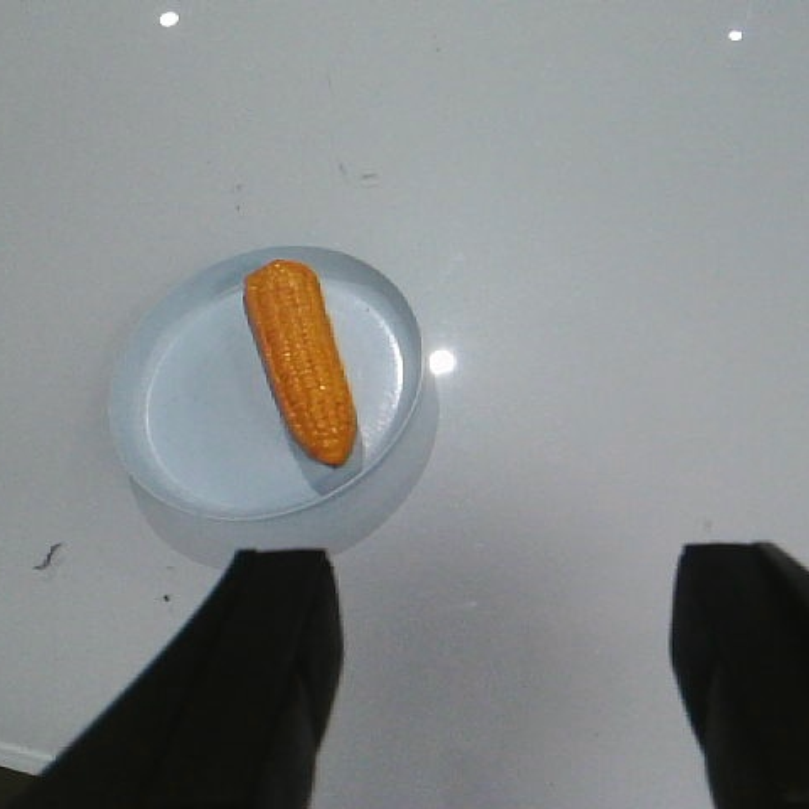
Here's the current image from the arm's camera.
Side to side, the width of the corn is about 1.5 inches.
The real width of the plate is roughly 7.2 inches.
The distance from the camera to the plate is 19.0 inches.
The estimated depth of the corn from the camera is 18.8 inches.
